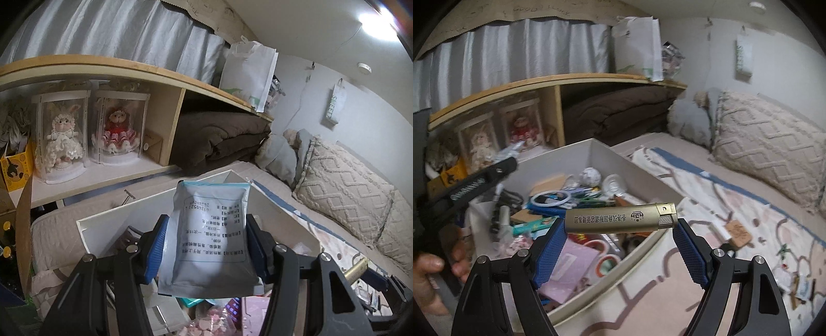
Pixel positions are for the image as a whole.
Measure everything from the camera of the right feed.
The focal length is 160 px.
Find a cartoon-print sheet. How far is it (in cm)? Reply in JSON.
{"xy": [736, 207], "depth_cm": 35.7}
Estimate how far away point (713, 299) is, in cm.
4.2
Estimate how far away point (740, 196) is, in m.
0.366
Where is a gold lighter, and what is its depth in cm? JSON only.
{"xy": [621, 218], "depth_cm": 10.6}
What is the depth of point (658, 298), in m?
0.199
